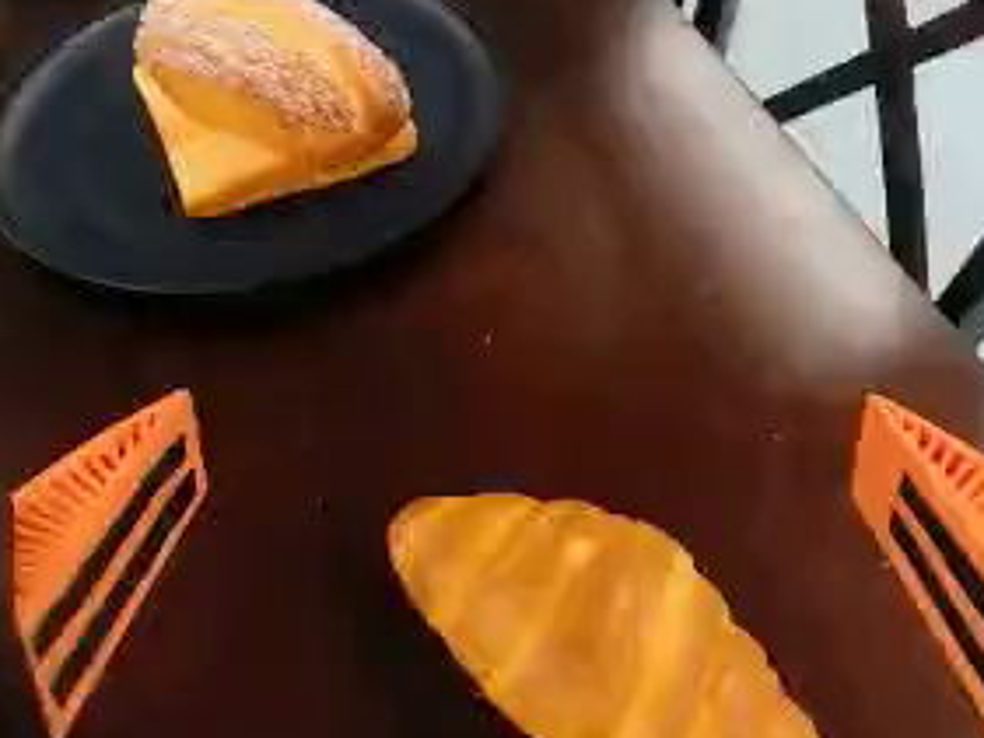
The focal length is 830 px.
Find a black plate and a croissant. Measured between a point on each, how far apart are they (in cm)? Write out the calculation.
Black plate: at (71, 180), depth: about 38.4 cm
Croissant: at (572, 610), depth: about 22.2 cm
Offset in the image plane: about 25.8 cm
Depth offset = 38.4 - 22.2 = 16.2 cm
Total distance = sqrt(offset in the image plane^2 + depth offset^2) = sqrt(25.8^2 + 16.2^2) = 30.5 cm
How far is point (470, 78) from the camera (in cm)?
43.2
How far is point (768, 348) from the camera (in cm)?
33.1
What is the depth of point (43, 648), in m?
0.121
